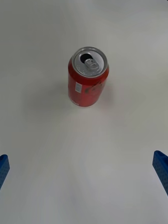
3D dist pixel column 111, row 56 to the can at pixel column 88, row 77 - 18.7 cm.
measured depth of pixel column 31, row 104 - 39.2 cm.
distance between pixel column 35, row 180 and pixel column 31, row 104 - 14.1 cm.
